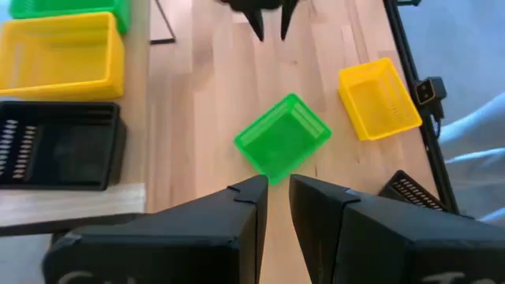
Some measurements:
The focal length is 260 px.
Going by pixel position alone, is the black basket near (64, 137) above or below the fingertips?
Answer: above
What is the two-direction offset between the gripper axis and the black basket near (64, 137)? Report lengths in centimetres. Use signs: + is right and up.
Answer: [-28.6, -6.1]
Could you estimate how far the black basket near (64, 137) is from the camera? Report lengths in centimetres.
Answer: 36.5
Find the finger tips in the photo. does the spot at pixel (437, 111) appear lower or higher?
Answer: higher
